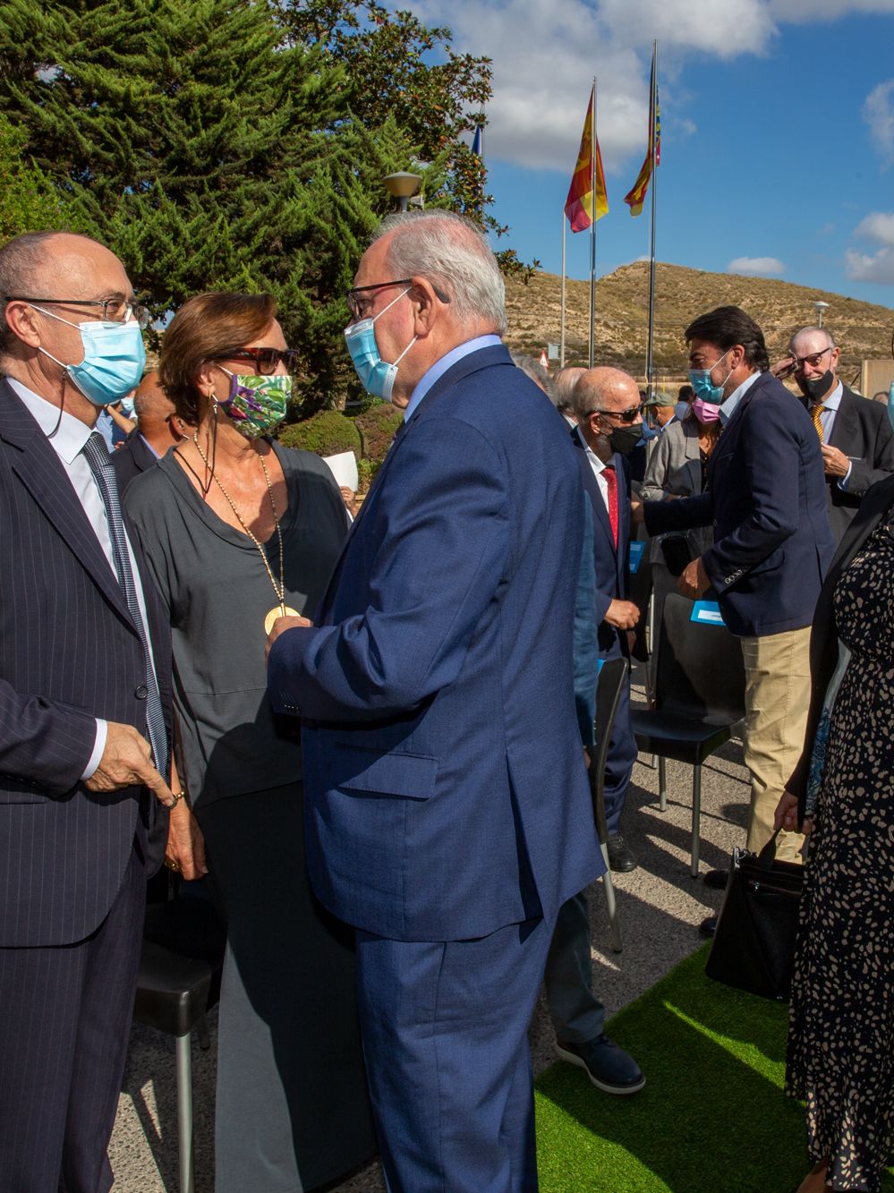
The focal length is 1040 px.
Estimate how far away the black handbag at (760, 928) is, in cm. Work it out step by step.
Edges: (773, 839), (738, 989)
Real size ≈ 39.8 cm
Size in the image = √((773 − 738)² + (989 − 839)²) = 154 px
Depth = focal length × real size / size in the image = 1040 × 39.8 / 154 = 268.8 cm
